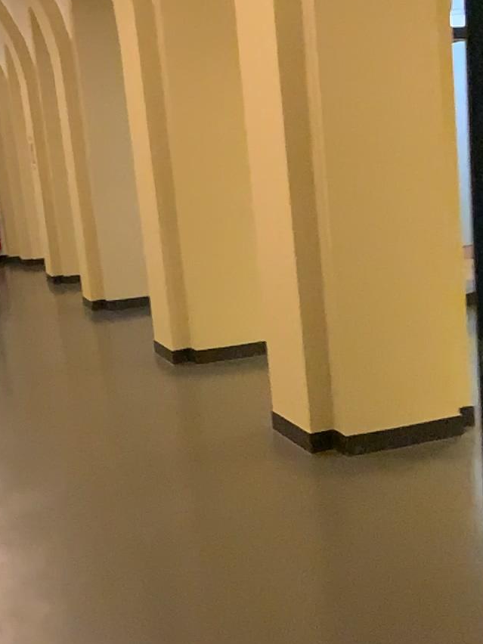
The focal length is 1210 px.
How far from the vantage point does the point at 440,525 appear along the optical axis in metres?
4.26

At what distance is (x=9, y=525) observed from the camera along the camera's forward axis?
471 centimetres

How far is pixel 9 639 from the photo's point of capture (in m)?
3.60

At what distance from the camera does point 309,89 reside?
16.5ft

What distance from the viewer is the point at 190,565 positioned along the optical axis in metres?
4.12

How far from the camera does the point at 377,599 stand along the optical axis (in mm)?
3644
